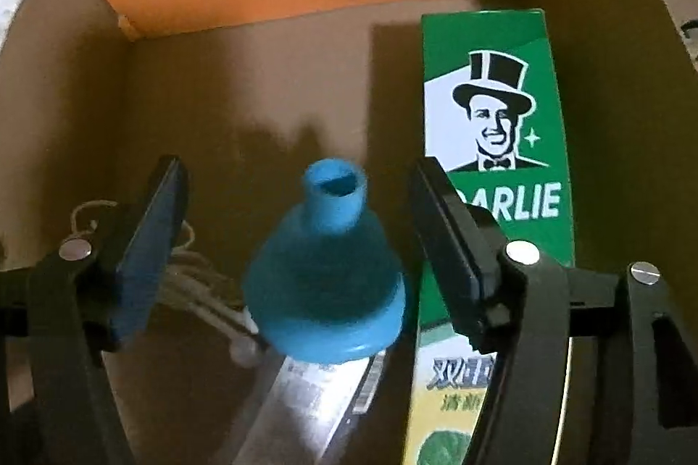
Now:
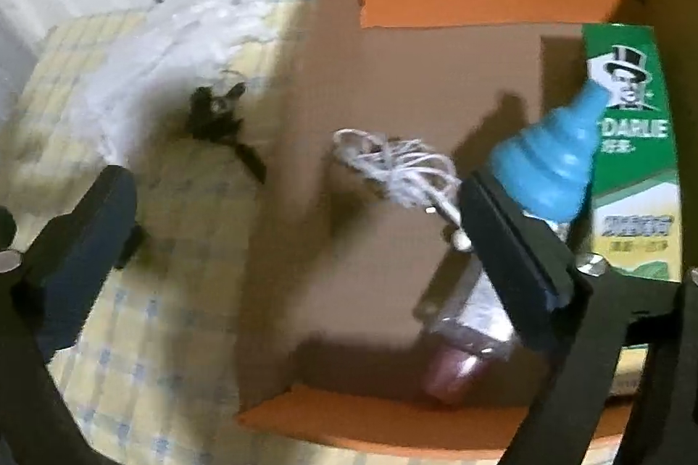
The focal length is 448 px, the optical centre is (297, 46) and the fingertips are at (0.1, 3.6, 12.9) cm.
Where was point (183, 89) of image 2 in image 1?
out of view
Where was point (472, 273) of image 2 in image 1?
[253, 404]
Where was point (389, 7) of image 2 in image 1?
[157, 10]
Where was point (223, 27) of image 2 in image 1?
out of view
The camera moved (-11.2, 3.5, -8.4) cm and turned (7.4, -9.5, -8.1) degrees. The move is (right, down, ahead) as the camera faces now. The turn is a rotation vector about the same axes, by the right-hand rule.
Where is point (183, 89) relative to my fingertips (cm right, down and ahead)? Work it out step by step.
In image 1: out of view, so can't triangulate
Depth by eye ≈ 32.3 cm
Right of the camera ≈ -8.5 cm
Down from the camera ≈ 3.2 cm
Offset = (right, down, depth) − fingertips = (-8.5, 3.2, 32.3) − (0.1, 3.6, 12.9) = (-8.6, -0.4, 19.4) cm
Would the fingertips close on that exact spot? no
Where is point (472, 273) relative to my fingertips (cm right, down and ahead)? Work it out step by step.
In image 1: (253, 404)
Lens distortion: too large to triangulate
Depth by eye ≈ 20.0 cm
Right of the camera ≈ 9.2 cm
Down from the camera ≈ 11.9 cm
Offset = (right, down, depth) − fingertips = (9.2, 11.9, 20.0) − (0.1, 3.6, 12.9) = (9.1, 8.3, 7.1) cm
Would the fingertips close on that exact spot? no
